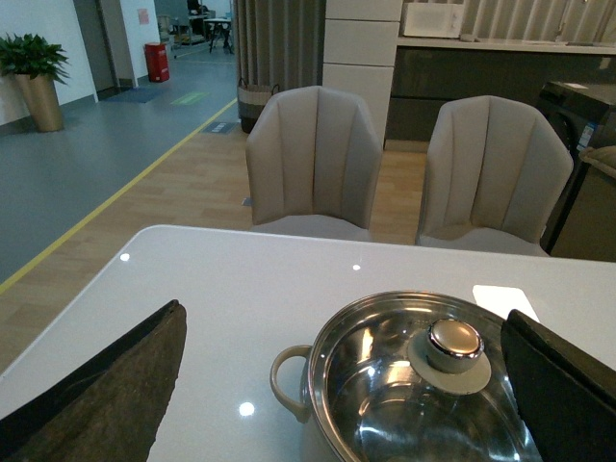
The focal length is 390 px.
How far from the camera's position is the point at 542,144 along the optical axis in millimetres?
1229

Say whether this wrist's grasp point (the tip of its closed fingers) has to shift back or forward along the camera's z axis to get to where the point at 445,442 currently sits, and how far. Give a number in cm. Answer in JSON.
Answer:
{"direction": "forward", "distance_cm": 28.5}

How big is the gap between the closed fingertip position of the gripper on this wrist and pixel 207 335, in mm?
517

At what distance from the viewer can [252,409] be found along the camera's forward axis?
462 mm

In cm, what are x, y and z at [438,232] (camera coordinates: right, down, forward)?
(48.2, -1.6, 141.7)

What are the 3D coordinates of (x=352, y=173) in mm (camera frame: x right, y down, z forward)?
(159, -223, 1358)

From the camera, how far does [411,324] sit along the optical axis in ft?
1.363

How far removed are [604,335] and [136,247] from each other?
849 mm

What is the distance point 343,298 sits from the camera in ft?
2.162

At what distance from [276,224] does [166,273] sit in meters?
0.780

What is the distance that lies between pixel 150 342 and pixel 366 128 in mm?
1251

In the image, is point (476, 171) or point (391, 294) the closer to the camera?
point (391, 294)

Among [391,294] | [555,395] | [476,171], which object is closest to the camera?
[555,395]

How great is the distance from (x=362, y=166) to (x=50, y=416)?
130.1 cm

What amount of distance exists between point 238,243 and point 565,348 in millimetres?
750

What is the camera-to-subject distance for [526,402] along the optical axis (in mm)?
91

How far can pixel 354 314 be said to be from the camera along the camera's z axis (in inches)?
15.88

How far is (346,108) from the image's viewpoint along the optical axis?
1.273 metres

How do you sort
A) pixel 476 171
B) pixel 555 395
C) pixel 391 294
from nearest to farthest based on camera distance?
pixel 555 395 → pixel 391 294 → pixel 476 171

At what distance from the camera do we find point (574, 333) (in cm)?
60.0

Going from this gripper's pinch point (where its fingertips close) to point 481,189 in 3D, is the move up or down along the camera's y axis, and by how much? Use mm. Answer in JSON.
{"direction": "up", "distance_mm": 193}

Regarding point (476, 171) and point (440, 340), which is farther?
point (476, 171)

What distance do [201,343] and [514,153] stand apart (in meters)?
1.199

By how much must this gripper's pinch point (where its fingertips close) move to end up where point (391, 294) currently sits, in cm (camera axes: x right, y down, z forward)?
(8.3, 4.1, 32.0)

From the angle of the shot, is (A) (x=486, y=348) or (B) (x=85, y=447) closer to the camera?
(B) (x=85, y=447)

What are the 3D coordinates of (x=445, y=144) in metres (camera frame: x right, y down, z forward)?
(0.453, -0.303, 1.263)

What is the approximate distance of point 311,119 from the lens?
132.2cm
